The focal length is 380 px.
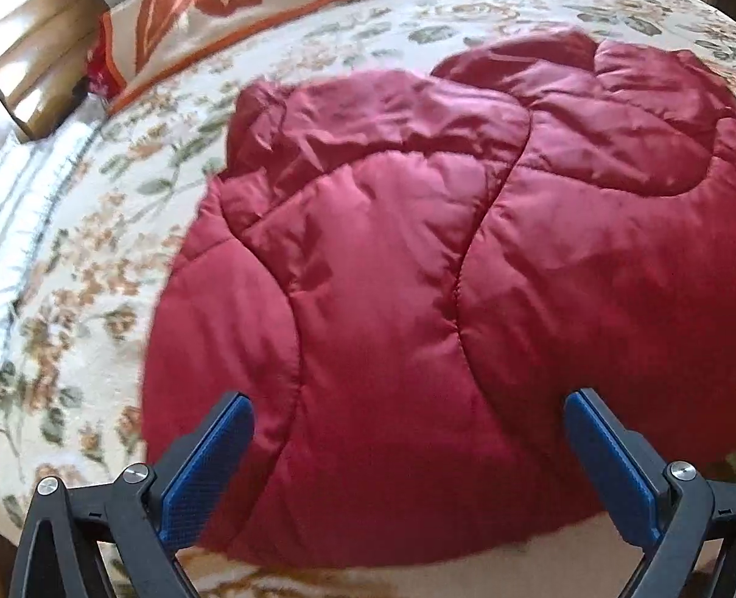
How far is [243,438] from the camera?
113 millimetres

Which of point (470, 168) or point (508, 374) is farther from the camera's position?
point (470, 168)

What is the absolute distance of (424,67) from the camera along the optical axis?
1.447 ft

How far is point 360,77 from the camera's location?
0.25 m

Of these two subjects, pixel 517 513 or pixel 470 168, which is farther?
pixel 470 168

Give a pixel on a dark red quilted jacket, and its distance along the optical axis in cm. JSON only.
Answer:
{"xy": [465, 259], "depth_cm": 14.2}

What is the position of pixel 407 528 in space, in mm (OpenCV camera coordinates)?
(13, 87, 124)

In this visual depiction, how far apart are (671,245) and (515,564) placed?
19.1 cm

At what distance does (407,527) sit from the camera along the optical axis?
4.89 inches

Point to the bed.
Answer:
[58, 295]

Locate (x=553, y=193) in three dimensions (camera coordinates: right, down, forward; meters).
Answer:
(0.081, -0.046, 0.147)

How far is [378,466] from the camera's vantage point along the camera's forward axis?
124mm

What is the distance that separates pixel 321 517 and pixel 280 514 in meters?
0.02

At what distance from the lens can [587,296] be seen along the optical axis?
0.12 meters

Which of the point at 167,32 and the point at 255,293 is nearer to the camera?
the point at 255,293

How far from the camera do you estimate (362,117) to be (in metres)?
0.22

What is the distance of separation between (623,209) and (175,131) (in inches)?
25.36

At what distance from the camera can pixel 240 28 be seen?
725mm

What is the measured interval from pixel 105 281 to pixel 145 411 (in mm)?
327
